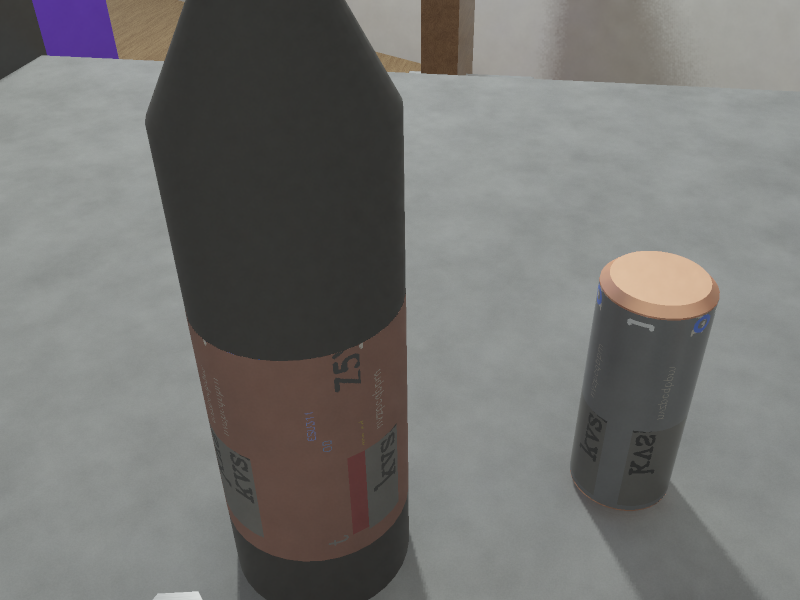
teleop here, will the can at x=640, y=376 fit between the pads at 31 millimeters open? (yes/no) No
